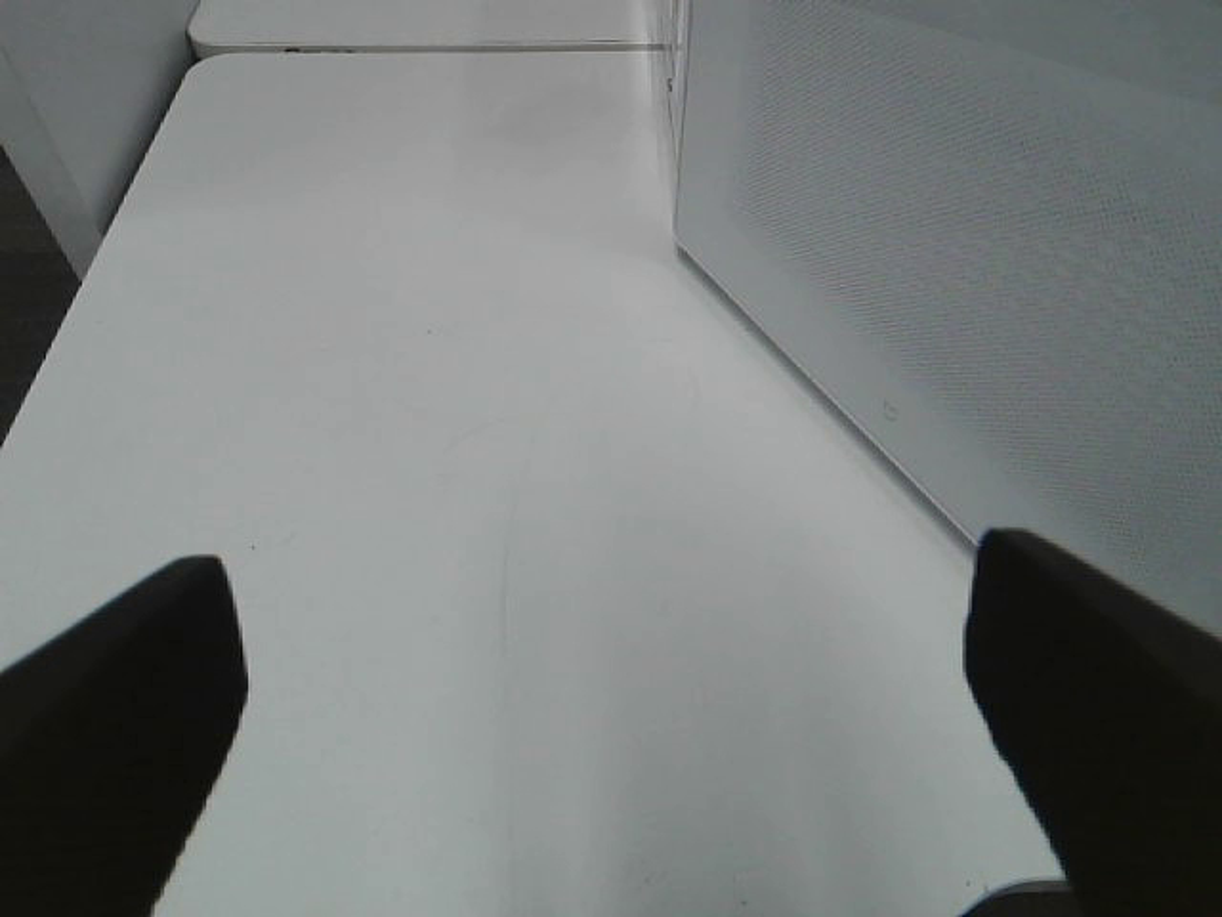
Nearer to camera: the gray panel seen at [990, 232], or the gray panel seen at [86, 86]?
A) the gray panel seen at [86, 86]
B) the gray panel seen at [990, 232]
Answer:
B)
